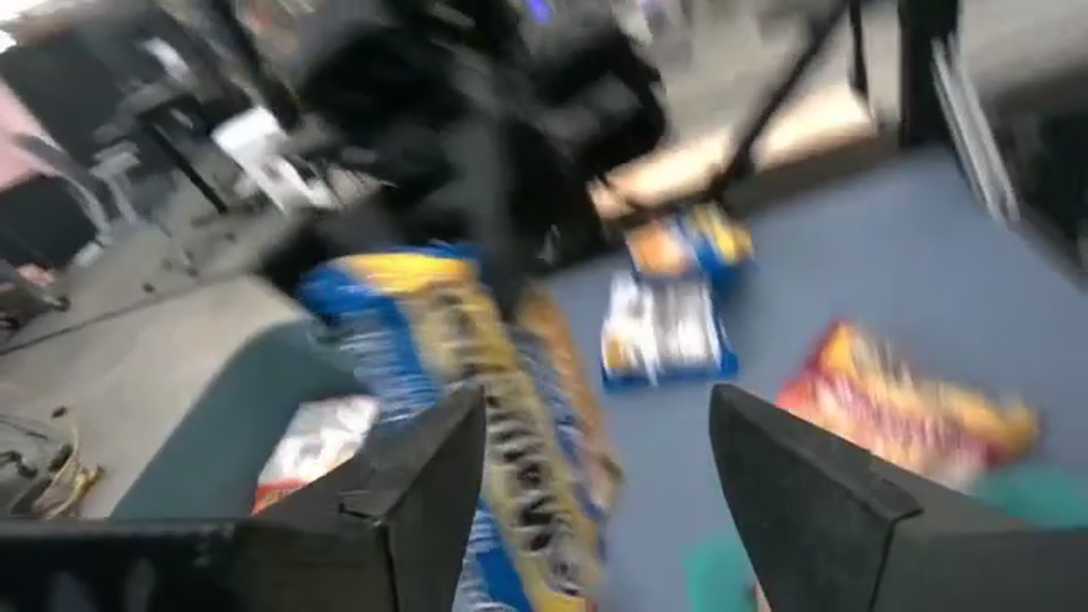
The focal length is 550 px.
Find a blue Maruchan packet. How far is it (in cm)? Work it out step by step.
Position in the image: (663, 330)
Opposite edges: (603, 333), (717, 320)
Apparent size = √((717 - 603)² + (333 - 320)²) = 115 px
Real size ≈ 10.0 cm
Distance = focal length · real size / apparent size = 550 · 10.0 / 115 = 47.8 cm
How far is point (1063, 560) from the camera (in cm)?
4.1
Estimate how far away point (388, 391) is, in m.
0.14
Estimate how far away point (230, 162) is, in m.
4.07
